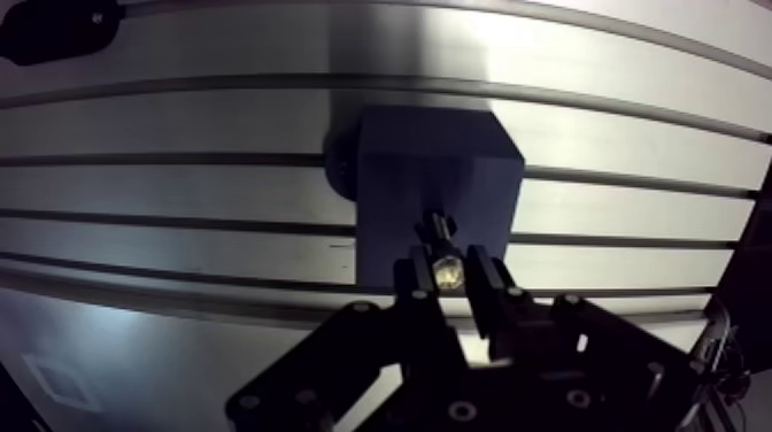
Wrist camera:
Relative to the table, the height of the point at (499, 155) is 3 inches.
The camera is 10 inches above the table.
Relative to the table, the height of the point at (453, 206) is 3 inches.
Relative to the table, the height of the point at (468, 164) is 3 inches.
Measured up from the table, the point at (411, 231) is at 3 inches.
